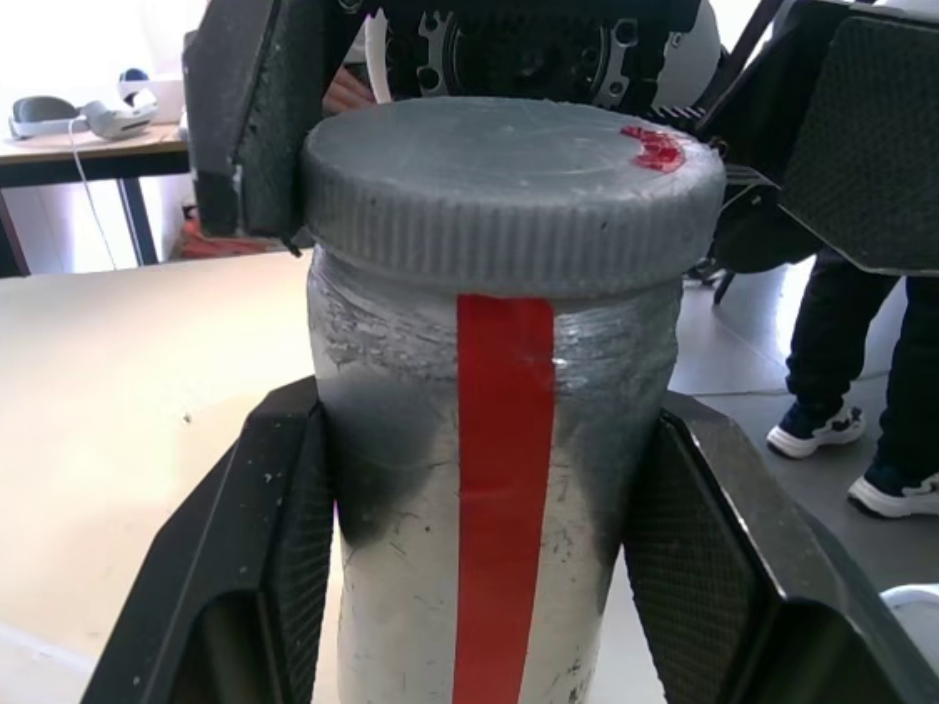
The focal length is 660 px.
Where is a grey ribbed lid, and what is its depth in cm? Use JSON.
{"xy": [511, 197], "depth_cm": 6.0}
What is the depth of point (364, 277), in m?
0.07
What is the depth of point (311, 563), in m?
0.07
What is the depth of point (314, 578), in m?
0.08
